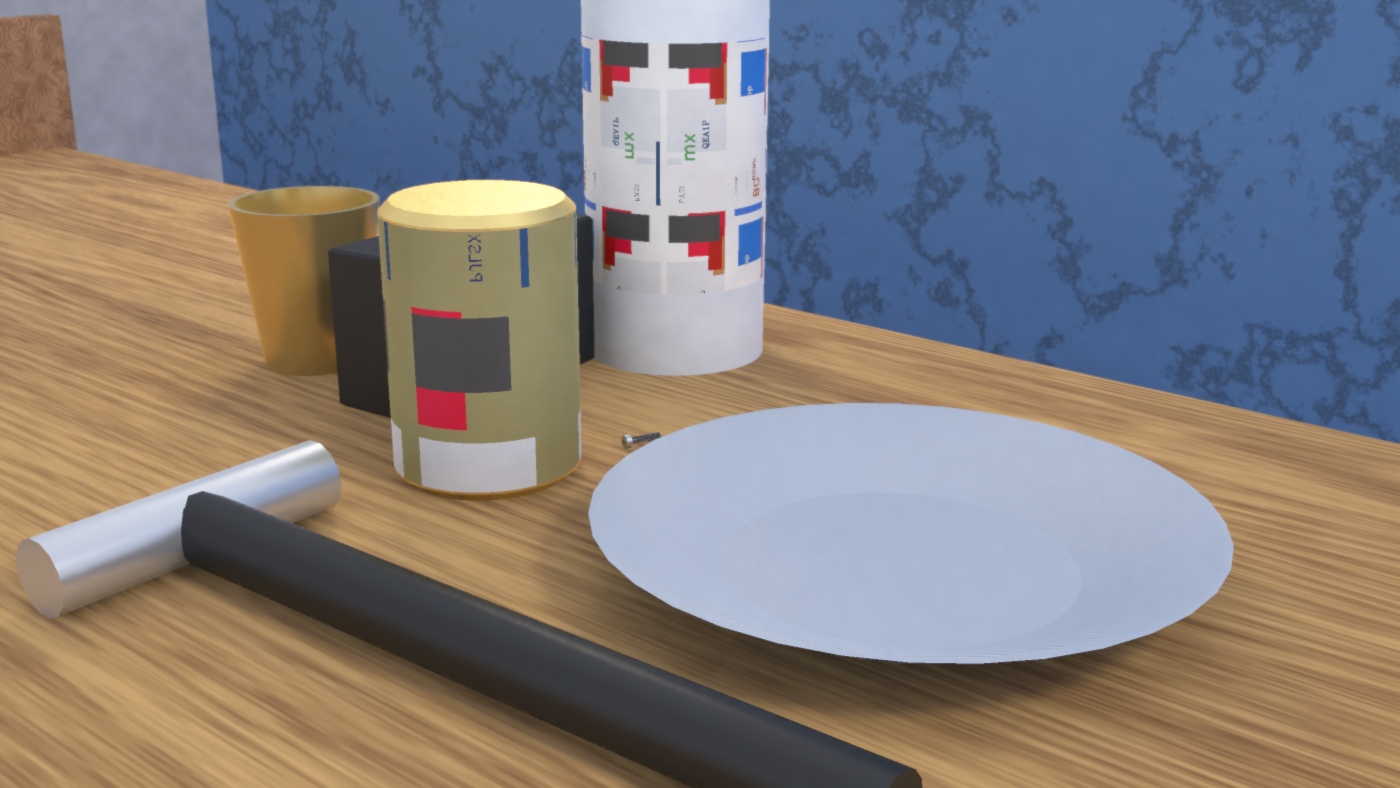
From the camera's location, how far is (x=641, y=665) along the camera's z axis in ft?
1.291

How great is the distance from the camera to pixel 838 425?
0.586 meters

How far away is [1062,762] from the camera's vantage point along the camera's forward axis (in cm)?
39.6

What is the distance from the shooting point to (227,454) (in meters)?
0.605

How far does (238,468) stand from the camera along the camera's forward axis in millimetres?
521

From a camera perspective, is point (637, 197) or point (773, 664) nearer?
point (773, 664)

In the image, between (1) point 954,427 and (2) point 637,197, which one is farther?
(2) point 637,197

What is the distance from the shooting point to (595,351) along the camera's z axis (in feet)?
2.382

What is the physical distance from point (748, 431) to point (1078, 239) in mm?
380

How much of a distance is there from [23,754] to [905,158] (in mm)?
673

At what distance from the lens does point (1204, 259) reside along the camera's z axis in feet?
2.726

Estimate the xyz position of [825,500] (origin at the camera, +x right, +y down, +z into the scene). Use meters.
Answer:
(0.047, 0.040, 0.554)

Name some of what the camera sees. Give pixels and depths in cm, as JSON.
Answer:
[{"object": "bolt", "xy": [638, 439], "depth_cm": 61.5}, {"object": "cup", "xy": [297, 267], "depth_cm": 67.7}]

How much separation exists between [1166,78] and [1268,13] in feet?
0.210

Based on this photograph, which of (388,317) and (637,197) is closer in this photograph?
(388,317)

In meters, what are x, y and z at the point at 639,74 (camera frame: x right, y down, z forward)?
(-0.027, -0.143, 0.662)

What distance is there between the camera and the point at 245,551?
472 millimetres

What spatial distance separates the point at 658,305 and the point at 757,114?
100 mm
